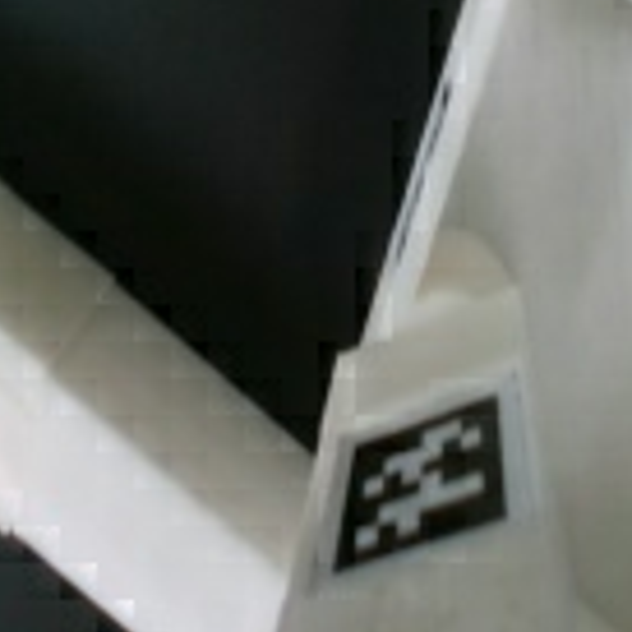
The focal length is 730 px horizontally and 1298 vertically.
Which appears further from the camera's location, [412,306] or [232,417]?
[232,417]

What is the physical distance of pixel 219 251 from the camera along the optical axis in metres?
0.154

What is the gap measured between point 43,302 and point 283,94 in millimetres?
51

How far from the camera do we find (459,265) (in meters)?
0.132

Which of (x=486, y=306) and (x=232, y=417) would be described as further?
(x=232, y=417)

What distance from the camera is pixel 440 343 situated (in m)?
0.111

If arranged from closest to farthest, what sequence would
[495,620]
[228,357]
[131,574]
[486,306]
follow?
[495,620] → [486,306] → [131,574] → [228,357]

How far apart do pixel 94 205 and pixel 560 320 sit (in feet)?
0.319

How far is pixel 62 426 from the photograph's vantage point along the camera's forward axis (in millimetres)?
133

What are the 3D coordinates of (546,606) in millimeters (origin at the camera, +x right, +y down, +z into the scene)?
(21, 15, 65)

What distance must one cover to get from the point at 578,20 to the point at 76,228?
104 millimetres

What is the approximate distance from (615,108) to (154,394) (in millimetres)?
93

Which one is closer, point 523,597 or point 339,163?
point 523,597

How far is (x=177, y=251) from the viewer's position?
0.511 feet

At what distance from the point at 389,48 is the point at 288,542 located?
2.24 inches

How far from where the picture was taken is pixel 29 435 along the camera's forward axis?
5.27 inches

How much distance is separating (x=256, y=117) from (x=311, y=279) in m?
0.022

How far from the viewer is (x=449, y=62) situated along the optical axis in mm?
132

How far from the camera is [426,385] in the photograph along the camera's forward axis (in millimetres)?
104

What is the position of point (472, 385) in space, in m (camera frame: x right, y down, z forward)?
(0.022, 0.005, 0.099)

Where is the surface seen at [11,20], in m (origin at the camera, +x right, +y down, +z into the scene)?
(-0.061, -0.033, 0.152)

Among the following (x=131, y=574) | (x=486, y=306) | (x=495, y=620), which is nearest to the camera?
(x=495, y=620)

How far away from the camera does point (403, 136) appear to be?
0.472 feet
